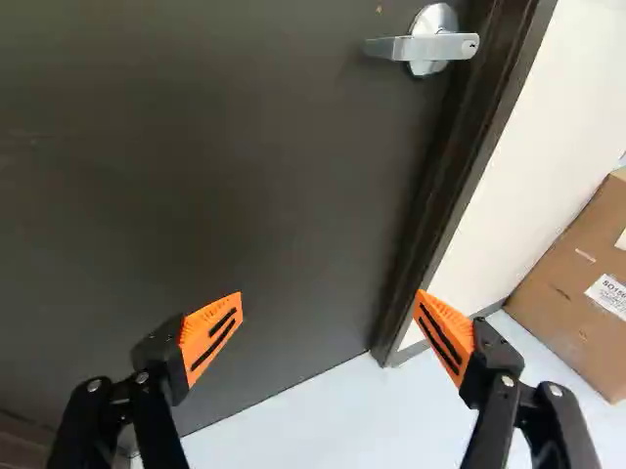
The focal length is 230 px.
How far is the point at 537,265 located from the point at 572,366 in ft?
1.382

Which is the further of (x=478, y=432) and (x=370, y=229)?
(x=370, y=229)

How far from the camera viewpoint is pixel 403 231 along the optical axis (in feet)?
1.884

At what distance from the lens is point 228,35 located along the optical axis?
0.241 metres

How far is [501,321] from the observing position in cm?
104.5

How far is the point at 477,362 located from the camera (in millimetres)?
111

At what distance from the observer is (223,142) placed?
0.978 feet

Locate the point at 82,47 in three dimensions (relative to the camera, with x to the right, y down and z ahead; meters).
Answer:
(-0.219, -0.180, 0.201)

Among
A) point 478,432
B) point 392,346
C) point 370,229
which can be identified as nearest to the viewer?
point 478,432

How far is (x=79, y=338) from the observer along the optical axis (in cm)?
36.9

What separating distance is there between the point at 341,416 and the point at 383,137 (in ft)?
2.718

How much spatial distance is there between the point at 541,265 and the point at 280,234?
1.092 metres

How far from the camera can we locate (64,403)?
1.404 ft

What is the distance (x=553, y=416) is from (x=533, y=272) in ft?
3.851

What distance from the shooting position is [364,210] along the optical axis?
1.561 ft

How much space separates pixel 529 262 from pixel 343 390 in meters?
0.854

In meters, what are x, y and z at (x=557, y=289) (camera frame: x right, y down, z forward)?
(0.918, 0.180, 0.894)

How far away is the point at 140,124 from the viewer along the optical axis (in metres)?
0.253

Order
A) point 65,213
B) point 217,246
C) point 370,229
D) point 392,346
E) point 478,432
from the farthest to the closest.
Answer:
point 392,346 → point 370,229 → point 217,246 → point 65,213 → point 478,432

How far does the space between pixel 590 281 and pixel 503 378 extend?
1110 mm

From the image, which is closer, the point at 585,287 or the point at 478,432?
the point at 478,432

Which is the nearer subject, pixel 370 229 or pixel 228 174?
pixel 228 174

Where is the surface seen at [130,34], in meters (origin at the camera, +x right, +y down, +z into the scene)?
(-0.180, -0.197, 0.211)
